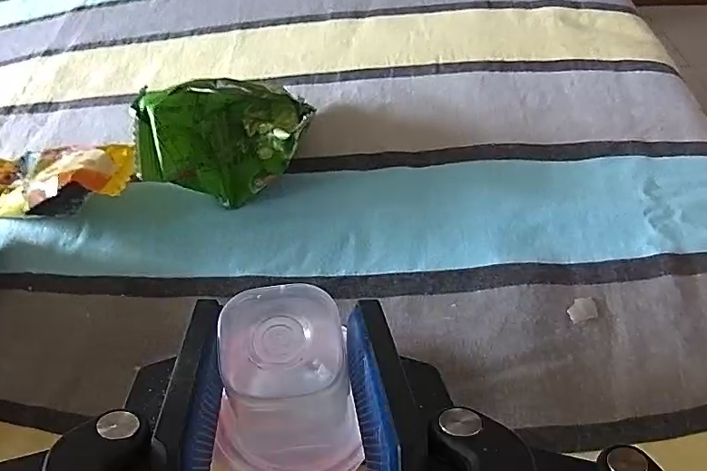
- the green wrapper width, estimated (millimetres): 55
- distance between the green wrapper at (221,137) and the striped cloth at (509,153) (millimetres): 100
